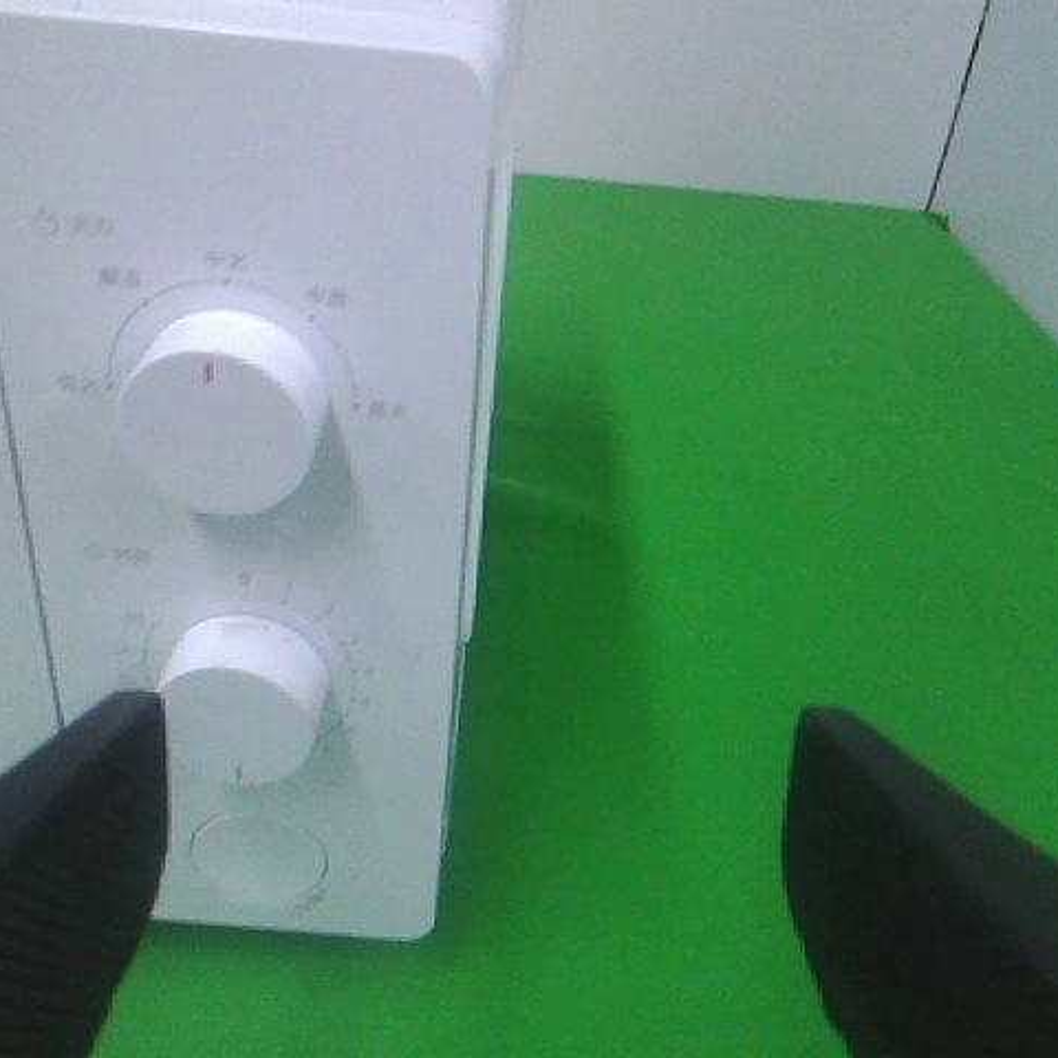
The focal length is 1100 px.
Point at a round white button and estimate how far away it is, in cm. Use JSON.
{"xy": [221, 406], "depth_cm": 19.9}
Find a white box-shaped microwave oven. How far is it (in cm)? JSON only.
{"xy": [144, 265], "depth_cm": 20.0}
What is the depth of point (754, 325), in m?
0.71
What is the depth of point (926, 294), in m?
0.78
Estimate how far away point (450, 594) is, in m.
0.24
